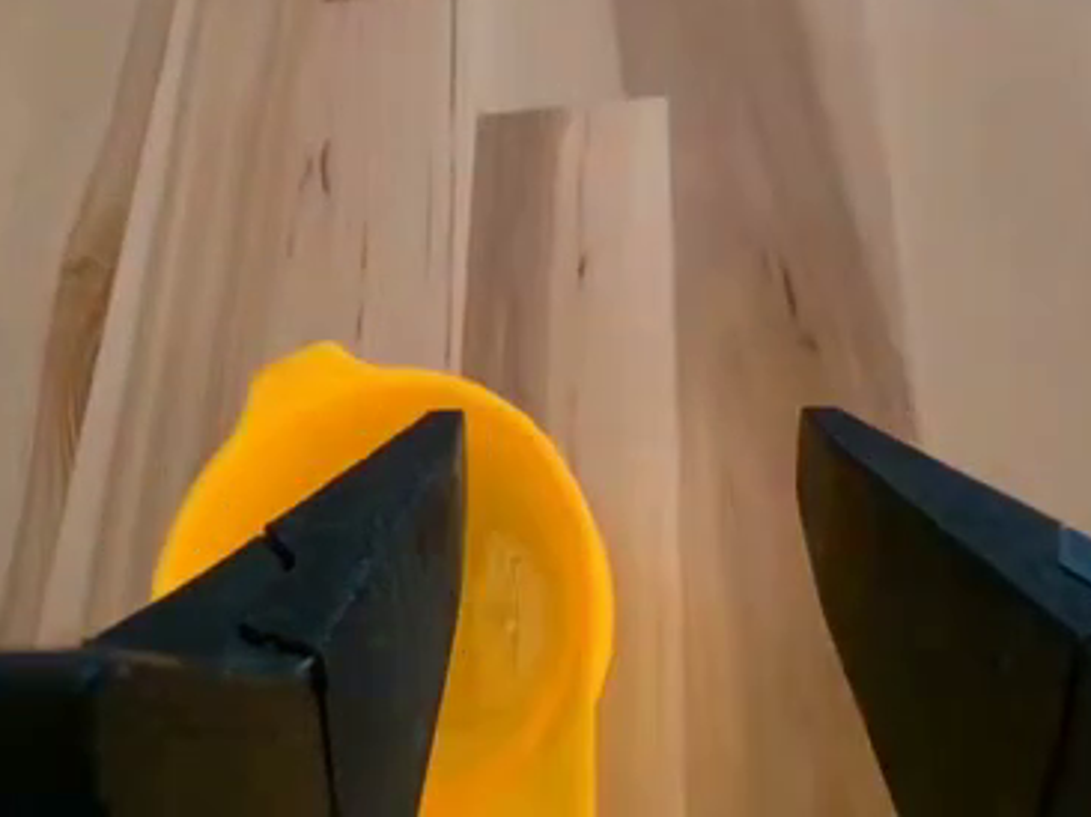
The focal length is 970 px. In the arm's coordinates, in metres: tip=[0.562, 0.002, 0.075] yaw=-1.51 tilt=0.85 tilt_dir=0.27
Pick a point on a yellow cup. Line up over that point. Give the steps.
Yellow cup: at (544, 523)
Going straight down, the gripper lands at: (707, 568)
Offset right in the picture ≈ -0.024 m
Offset up in the picture ≈ 0.002 m
Picture right, in the arm's axes = (cos(yaw), sin(yaw)) = (cos(-1.51), sin(-1.51)) = (0.061, -0.998)
Picture up, in the arm's axes = (-sin(yaw), cos(yaw)) = (0.998, 0.061)
Move = offset right × picture right + offset up × picture up = -0.024 × (0.061, -0.998) + 0.002 × (0.998, 0.061) = (0.001, 0.024) m
Target = tip + move = (0.562, 0.002) + (0.001, 0.024) = (0.563, 0.026) m
Length of the move = √(0.001² + 0.024²) = 0.024 m
Lined up to begin with (within 0.02 m)? 0.024 ≥ 0.02, so no
